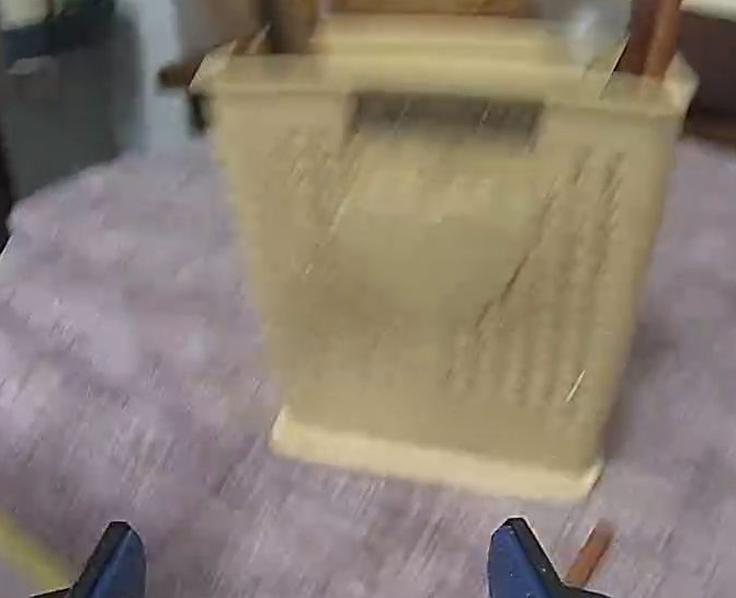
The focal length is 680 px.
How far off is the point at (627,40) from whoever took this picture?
19.6 cm
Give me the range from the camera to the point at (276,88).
18.5 cm
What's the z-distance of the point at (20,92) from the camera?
87.4 cm
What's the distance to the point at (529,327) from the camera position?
20.7 cm
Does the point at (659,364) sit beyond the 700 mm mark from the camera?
No
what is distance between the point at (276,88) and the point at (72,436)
18.7 cm
